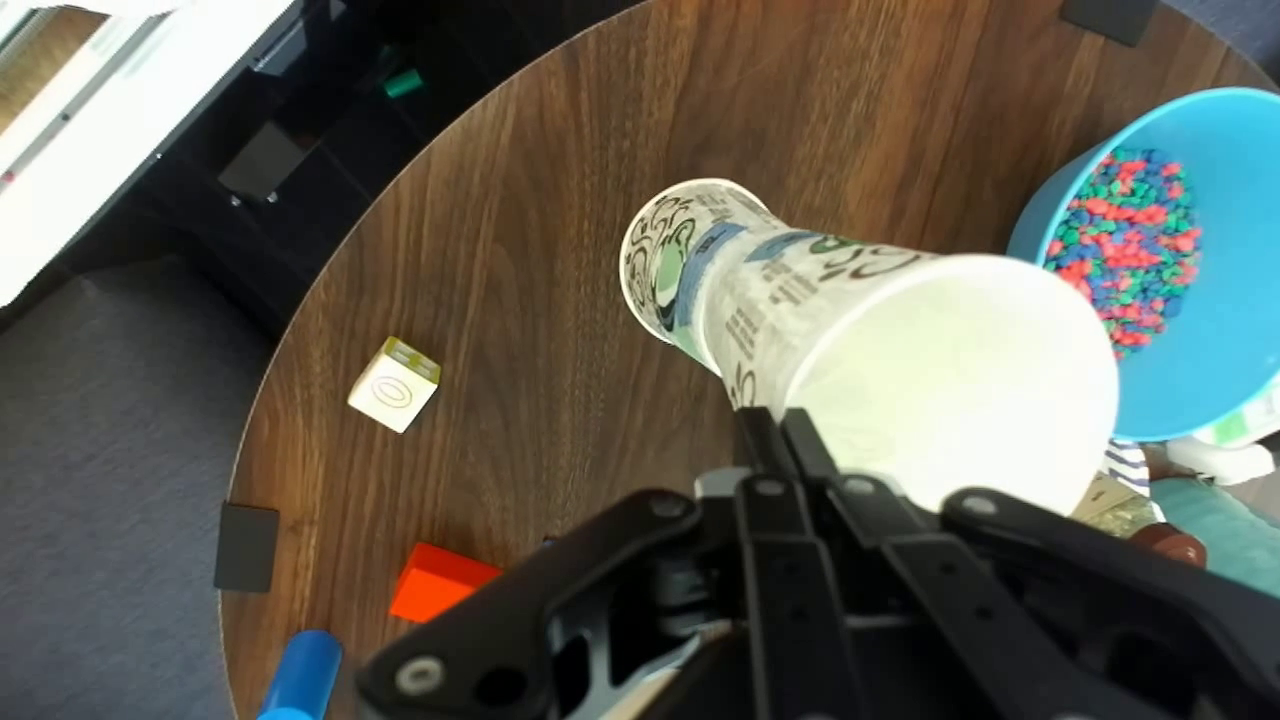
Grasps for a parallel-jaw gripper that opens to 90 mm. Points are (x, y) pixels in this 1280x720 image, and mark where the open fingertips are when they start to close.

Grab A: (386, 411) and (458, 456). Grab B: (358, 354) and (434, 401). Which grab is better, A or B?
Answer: B

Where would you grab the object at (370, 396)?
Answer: [[350, 348], [442, 405]]

